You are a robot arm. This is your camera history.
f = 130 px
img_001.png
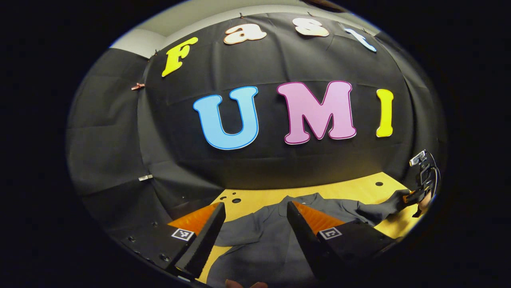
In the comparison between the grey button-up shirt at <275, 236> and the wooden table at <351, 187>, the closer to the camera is the grey button-up shirt.
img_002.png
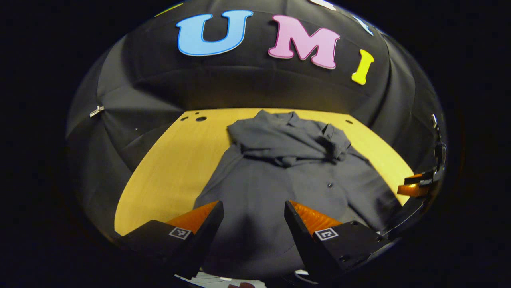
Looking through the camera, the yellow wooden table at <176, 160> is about 316 millimeters away.
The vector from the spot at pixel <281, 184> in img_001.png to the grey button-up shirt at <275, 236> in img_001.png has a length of 376 millimeters.
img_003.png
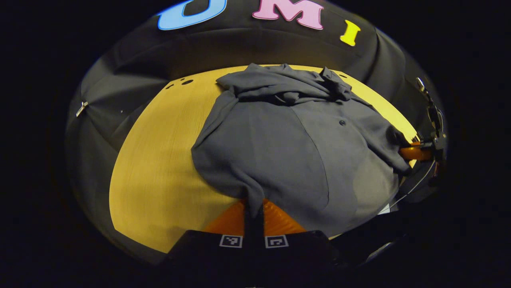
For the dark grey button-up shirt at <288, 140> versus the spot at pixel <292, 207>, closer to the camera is the spot at pixel <292, 207>.
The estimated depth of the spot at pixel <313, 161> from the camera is 168 millimeters.
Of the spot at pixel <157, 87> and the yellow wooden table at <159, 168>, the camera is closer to the yellow wooden table at <159, 168>.
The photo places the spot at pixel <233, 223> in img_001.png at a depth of 436 millimeters.
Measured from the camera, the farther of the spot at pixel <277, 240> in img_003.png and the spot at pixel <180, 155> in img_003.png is the spot at pixel <180, 155> in img_003.png.
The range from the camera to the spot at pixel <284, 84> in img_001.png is 478 millimeters.
